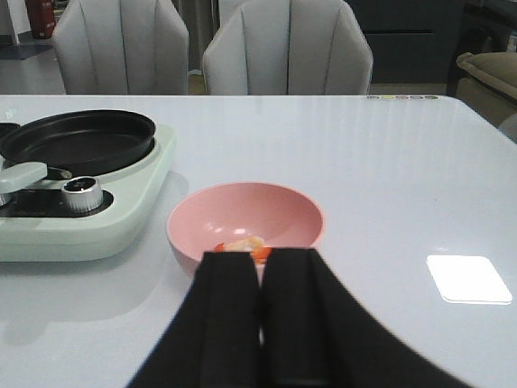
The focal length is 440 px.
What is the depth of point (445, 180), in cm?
55.6
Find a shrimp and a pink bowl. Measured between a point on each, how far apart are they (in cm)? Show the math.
Shrimp: at (246, 244), depth ≈ 39.7 cm
Pink bowl: at (244, 217), depth ≈ 42.3 cm
Gap in the image plane ≈ 2.1 cm
Depth gap = 42.3 - 39.7 = 2.6 cm
Straight-line distance = √(gap in the image plane² + depth gap²) = √(2.1² + 2.6²) = 3.3 cm
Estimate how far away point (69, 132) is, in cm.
55.9
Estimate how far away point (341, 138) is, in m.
0.688
